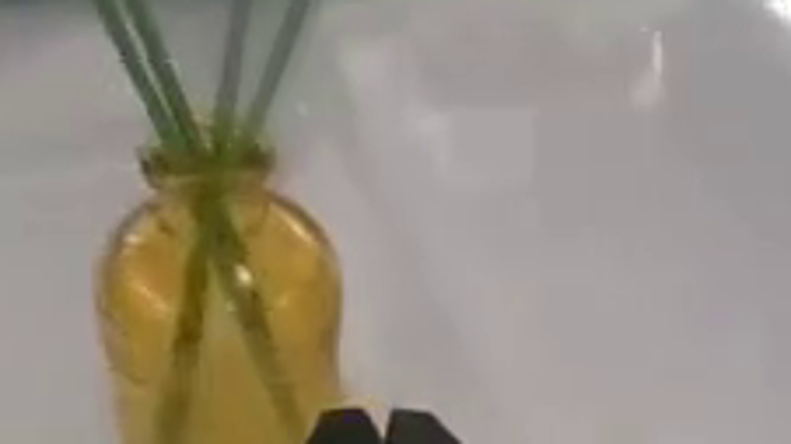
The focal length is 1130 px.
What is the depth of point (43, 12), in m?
0.643
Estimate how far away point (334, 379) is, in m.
0.323
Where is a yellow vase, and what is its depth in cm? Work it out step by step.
Position in the image: (215, 270)
Endpoints: (110, 368), (337, 368)
Size in pixels = 337 − 110 = 227 px
Actual size ≈ 6.2 cm
Depth = focal length × actual size ÷ size in pixels = 1130 × 6.2 ÷ 227 = 30.9 cm
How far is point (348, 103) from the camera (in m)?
0.551
